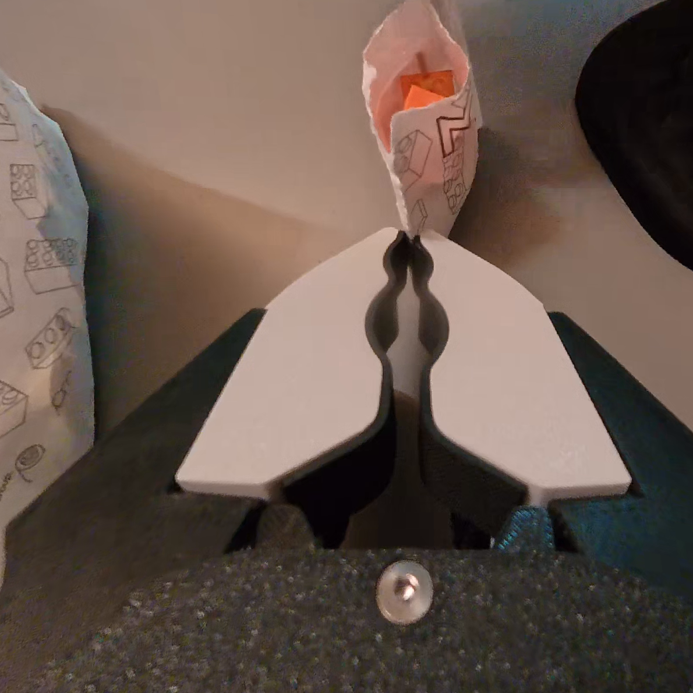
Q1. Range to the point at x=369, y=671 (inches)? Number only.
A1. 1.9

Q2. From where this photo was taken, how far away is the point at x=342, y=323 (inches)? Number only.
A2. 3.6

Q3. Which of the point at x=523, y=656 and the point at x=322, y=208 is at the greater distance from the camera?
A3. point at x=322, y=208

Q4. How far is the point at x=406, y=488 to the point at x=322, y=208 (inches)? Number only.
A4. 4.1

